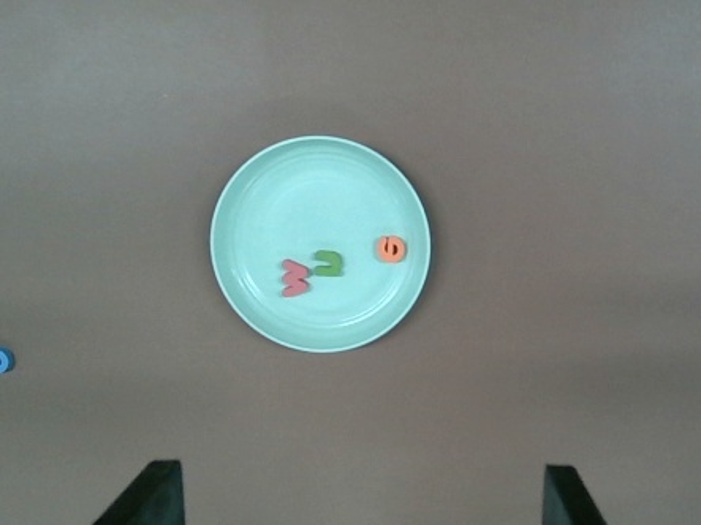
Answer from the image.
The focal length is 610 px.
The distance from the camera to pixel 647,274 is fifty-six centimetres.
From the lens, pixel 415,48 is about fifty-four centimetres away.
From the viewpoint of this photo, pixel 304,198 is fifty-seven centimetres away.
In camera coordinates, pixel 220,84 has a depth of fifty-seven centimetres.
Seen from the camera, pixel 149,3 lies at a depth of fifty-six centimetres.
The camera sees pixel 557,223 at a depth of fifty-six centimetres.
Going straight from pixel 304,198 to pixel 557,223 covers twenty-four centimetres.
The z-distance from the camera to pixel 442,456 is sixty-one centimetres.
